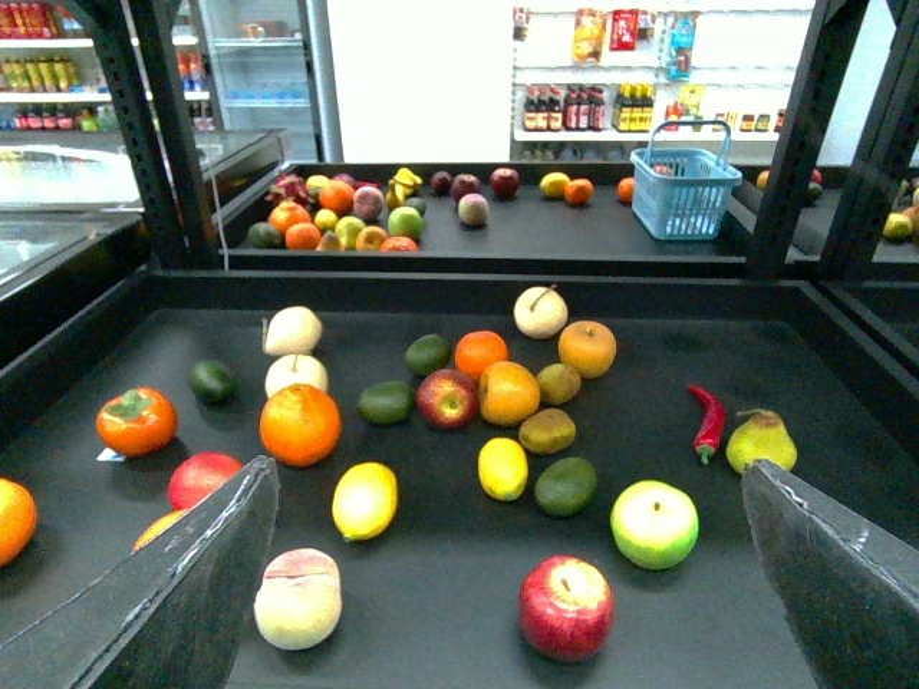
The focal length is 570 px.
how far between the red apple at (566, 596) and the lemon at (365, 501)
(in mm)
Approximately 227 mm.

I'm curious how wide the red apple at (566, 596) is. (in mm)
Something like 80 mm.

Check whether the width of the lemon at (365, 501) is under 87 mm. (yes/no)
yes

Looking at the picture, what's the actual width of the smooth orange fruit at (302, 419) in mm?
My estimate is 96 mm.

